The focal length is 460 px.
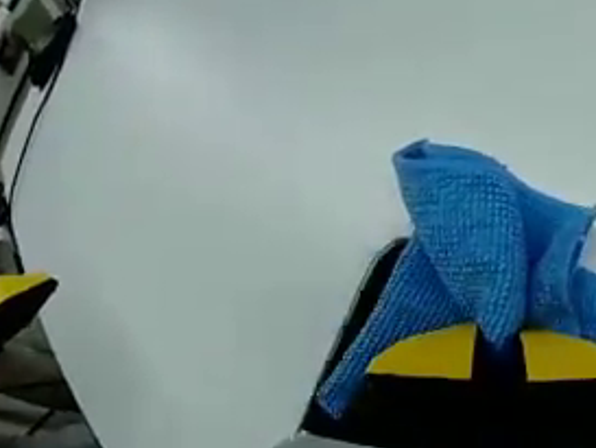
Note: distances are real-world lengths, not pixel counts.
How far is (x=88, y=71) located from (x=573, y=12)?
0.437 metres

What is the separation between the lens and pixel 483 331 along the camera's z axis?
4.01 inches

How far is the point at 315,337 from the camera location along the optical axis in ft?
0.583

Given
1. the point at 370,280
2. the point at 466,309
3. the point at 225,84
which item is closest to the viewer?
the point at 466,309

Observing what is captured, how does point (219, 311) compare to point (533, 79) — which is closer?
point (533, 79)

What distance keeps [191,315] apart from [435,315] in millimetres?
143

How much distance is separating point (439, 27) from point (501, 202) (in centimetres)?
10.8

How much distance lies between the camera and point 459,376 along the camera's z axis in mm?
86

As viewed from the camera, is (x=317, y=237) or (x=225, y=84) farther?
(x=225, y=84)

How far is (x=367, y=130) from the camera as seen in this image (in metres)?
0.186

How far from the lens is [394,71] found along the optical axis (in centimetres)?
18.6

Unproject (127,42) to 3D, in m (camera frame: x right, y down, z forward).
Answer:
(-0.165, -0.146, 0.375)

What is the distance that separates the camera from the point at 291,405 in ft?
0.582

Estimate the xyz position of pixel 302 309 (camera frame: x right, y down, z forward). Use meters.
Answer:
(0.000, 0.034, 0.185)

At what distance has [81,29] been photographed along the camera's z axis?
498 mm

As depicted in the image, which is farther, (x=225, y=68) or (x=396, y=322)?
(x=225, y=68)

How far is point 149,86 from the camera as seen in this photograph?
0.317 metres

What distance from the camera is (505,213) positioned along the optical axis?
0.103m

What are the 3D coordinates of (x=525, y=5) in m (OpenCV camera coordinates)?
(0.089, -0.089, 0.154)

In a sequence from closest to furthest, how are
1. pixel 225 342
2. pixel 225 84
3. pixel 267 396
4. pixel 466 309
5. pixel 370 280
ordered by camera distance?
pixel 466 309
pixel 370 280
pixel 267 396
pixel 225 342
pixel 225 84

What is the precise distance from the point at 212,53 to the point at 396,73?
140 mm

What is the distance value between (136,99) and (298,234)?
0.659 feet

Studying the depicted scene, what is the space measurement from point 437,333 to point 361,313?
0.059 m
